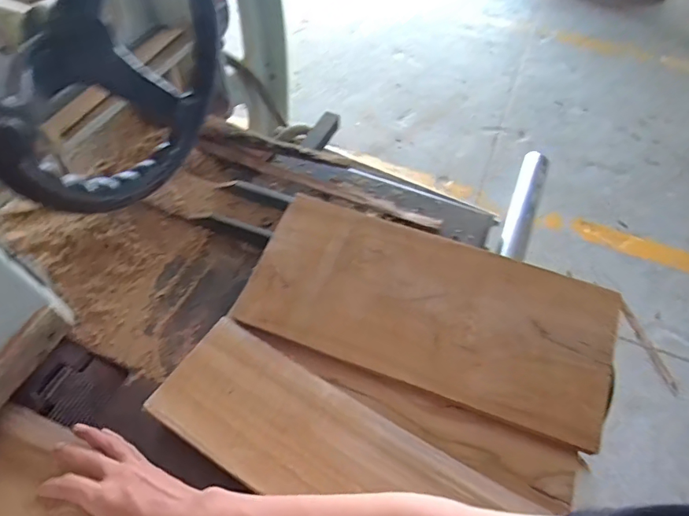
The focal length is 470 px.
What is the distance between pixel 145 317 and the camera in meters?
0.673

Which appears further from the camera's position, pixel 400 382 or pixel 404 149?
pixel 404 149

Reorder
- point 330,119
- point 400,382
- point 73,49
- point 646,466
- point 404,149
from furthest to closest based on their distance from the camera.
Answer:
point 404,149 > point 646,466 > point 330,119 > point 400,382 > point 73,49

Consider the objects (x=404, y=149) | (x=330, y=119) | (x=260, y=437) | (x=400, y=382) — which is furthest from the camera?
(x=404, y=149)

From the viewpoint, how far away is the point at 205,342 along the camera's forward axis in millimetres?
601

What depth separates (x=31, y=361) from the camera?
0.567 metres

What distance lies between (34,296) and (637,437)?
167.3 cm

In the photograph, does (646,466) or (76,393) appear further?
(646,466)

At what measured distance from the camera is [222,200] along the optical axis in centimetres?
77.8

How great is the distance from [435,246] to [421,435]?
0.254m

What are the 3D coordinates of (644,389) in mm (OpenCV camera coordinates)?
(1021, 449, 1569)

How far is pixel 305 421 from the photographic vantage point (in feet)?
1.783

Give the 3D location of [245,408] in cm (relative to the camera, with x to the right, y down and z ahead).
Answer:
(-11.5, 17.6, 55.0)

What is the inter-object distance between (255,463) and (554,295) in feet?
1.423

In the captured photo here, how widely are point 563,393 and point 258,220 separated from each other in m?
0.506

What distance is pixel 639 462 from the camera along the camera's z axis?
1.420 metres

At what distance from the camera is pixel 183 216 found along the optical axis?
0.766 meters

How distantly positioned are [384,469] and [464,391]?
5.35 inches

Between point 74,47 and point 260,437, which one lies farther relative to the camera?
point 260,437

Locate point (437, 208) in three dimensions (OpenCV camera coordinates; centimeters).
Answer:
(16.1, -8.6, 80.7)

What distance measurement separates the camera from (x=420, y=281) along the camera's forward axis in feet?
2.100

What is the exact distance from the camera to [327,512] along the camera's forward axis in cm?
38.8

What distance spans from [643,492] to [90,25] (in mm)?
1719
